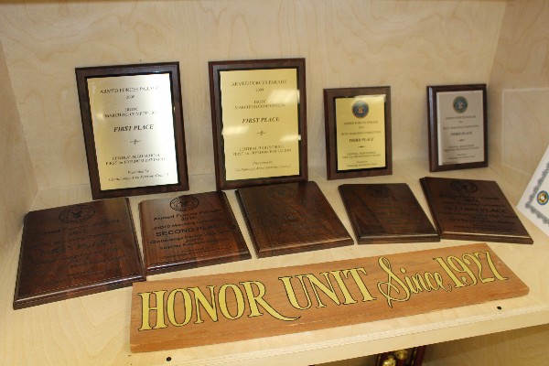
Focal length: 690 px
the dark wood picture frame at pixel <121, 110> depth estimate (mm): 1529
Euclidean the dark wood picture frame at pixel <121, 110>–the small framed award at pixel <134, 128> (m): 0.050
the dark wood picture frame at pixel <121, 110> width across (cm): 22.1
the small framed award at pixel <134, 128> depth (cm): 154.5
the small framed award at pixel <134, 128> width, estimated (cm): 22.1
